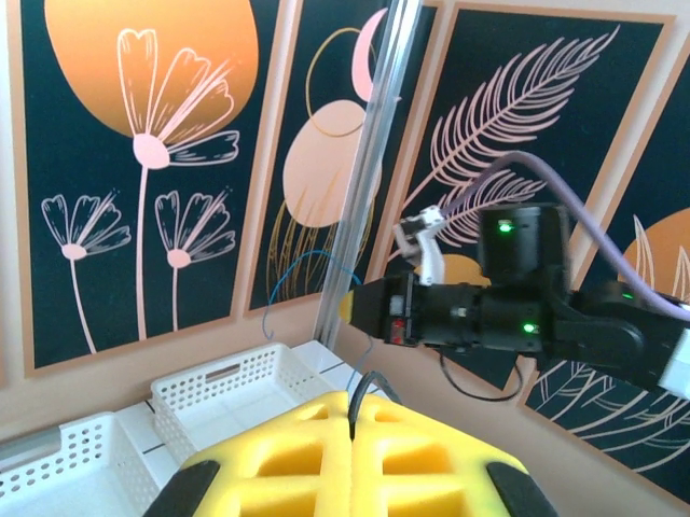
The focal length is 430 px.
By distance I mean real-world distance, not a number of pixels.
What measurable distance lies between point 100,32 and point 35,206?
20.8 cm

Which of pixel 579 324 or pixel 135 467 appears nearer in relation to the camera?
pixel 579 324

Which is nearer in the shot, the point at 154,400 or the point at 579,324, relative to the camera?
the point at 579,324

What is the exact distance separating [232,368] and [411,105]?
58.5 centimetres

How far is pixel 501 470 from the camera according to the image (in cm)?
6.2

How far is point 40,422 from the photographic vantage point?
23.35 inches

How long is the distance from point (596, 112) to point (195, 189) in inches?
23.62

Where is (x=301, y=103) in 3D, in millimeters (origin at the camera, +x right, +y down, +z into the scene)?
(-69, -262, 710)

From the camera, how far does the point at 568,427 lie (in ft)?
2.309

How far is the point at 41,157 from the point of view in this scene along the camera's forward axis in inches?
18.45

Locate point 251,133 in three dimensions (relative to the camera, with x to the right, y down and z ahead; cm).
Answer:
(-14.1, -19.9, 66.0)

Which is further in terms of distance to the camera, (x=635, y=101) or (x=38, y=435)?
(x=635, y=101)

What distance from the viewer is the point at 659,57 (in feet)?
1.851

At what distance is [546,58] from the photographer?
2.134ft

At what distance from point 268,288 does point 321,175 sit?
0.242 m

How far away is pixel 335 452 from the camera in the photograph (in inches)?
2.64

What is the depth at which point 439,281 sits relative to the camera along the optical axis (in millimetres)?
410
